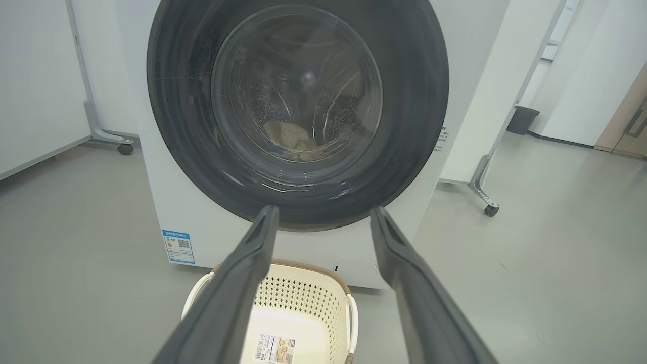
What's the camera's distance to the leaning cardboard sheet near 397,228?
I don't see a leaning cardboard sheet.
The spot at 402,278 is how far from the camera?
7.6 centimeters
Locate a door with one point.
167,101
